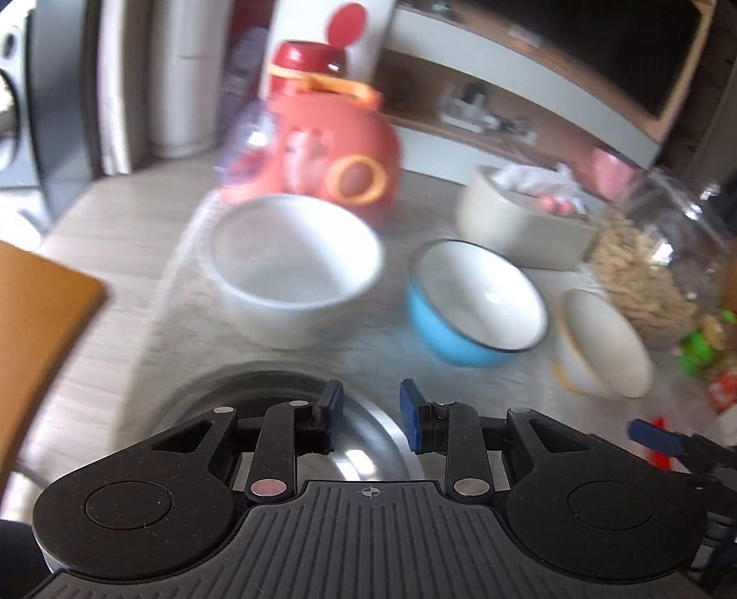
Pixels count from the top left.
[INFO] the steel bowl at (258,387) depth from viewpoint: 21 centimetres
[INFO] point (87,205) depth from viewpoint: 90 centimetres
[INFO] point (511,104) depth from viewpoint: 157 centimetres
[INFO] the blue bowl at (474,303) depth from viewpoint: 37 centimetres
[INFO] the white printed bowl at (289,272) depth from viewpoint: 35 centimetres
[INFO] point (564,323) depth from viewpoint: 31 centimetres
